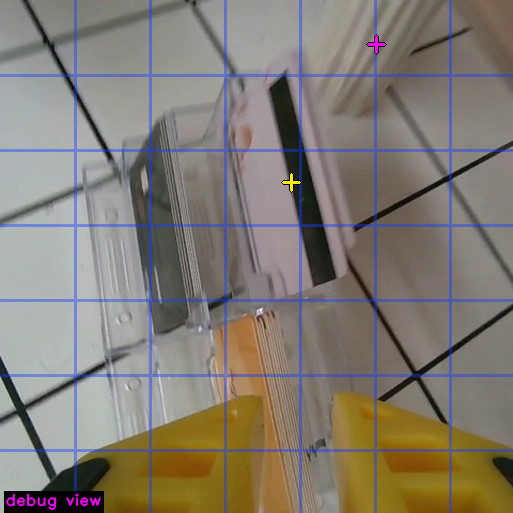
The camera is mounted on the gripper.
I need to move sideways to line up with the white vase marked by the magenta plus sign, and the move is 1.7 inches right.
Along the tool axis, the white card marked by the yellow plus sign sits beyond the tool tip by 3.7 inches.
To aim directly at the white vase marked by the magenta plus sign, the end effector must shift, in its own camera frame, up.
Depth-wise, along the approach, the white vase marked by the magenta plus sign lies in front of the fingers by 7.4 inches.
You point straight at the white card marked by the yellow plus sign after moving 0.1 inches left and 1.0 inches up.
